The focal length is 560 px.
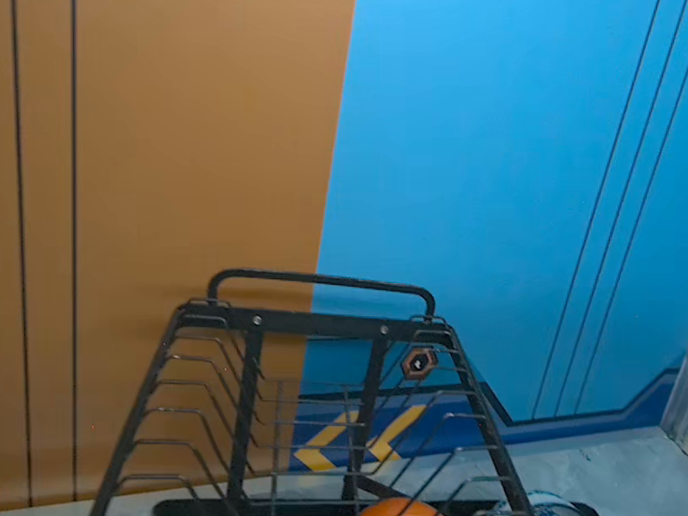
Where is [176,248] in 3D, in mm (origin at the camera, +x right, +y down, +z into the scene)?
(-141, -9, 530)

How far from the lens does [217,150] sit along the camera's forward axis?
502 millimetres

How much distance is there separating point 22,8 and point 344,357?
39.6 centimetres

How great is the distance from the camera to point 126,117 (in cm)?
47.7

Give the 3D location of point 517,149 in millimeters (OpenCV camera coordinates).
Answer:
(184, -108, 570)

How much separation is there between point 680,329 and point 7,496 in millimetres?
813

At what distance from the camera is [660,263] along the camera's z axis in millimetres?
690

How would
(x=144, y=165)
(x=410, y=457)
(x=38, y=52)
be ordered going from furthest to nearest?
(x=410, y=457), (x=144, y=165), (x=38, y=52)

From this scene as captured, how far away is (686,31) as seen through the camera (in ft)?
1.828

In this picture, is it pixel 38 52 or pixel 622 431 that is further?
pixel 622 431

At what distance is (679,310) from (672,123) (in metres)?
0.272

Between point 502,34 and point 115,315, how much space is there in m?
0.427

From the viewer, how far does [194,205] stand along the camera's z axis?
0.519 metres

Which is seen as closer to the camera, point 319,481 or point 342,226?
point 342,226

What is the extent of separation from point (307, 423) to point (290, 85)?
1.130ft

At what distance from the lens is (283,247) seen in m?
0.555

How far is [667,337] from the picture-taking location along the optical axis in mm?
752

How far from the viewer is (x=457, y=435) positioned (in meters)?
0.714

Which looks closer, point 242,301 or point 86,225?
point 86,225

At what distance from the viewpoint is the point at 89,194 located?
1.626 ft

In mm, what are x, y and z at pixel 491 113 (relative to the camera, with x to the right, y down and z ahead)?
(150, -137, 546)

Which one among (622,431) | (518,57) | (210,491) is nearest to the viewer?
(518,57)

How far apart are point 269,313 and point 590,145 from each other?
394 mm
